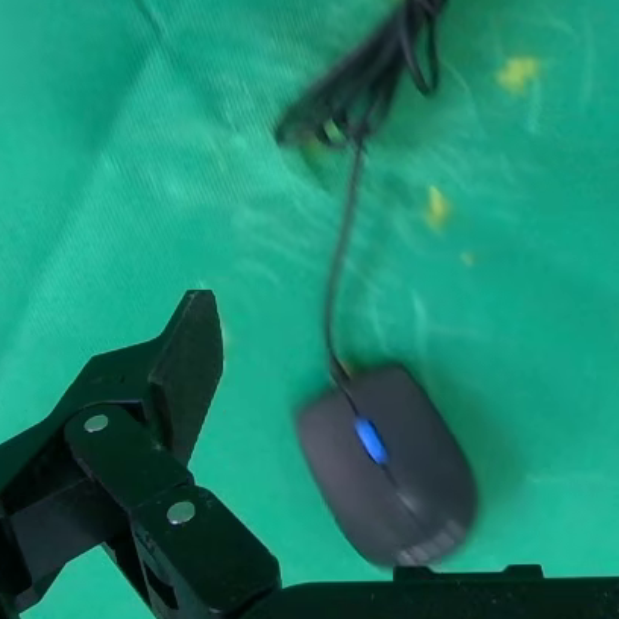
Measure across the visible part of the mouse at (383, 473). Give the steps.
Physical span ≈ 6.0 cm
Opposite edges: (328, 505), (452, 435)
Span in the image = √((452 - 328)² + (505 - 435)²) = 142 px
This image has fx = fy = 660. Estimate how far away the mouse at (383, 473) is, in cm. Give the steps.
Distance = focal length · physical span / span in the image = 660 · 6.0 / 142 = 27.9 cm
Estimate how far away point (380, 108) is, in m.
0.23
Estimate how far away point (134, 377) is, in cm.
11.0
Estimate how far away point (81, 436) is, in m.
0.10
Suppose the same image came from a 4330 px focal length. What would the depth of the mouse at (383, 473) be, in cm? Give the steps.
Distance = focal length · physical span / span in the image = 4330 · 6.0 / 142 = 183.0 cm
